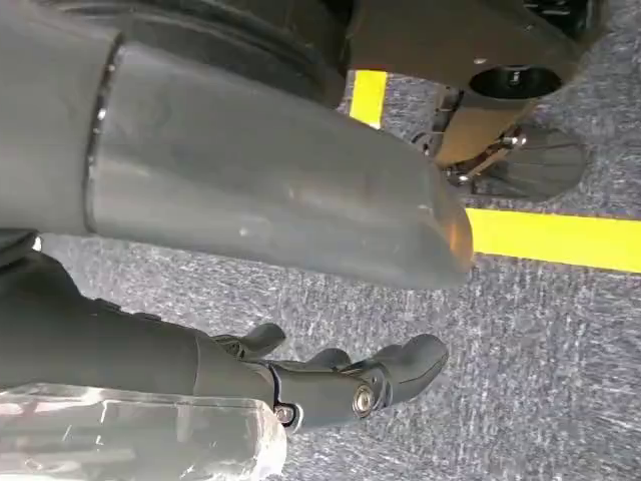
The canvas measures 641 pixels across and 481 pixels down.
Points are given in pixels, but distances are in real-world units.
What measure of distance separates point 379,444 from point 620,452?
0.323m

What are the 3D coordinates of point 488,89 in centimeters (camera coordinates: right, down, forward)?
(10.0, -9.0, 25.6)

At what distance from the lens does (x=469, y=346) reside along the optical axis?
1.995 feet

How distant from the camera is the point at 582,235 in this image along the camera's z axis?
54.0 cm

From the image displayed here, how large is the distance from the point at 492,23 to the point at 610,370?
19.82 inches

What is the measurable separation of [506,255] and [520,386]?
0.578ft

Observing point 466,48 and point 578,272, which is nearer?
point 466,48

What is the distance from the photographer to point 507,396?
0.574 metres

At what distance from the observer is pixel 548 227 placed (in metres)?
0.562

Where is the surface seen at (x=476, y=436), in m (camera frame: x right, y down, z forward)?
(0.217, 0.273, 0.593)

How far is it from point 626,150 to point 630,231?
0.329 ft

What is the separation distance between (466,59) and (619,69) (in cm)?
45.7

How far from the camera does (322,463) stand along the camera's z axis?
0.725m

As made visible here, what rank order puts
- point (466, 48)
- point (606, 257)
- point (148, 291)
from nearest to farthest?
point (466, 48) → point (606, 257) → point (148, 291)

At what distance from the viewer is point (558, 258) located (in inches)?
21.77

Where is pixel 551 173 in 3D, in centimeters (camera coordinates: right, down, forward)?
(30.2, -8.7, 55.7)

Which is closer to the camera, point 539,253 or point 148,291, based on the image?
point 539,253

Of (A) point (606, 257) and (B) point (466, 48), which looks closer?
(B) point (466, 48)

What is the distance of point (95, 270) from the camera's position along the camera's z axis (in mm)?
1117

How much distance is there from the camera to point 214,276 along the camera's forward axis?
2.914ft

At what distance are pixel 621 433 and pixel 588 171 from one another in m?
0.321

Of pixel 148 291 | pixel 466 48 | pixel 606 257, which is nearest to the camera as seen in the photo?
pixel 466 48

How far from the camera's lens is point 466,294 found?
61.6 cm
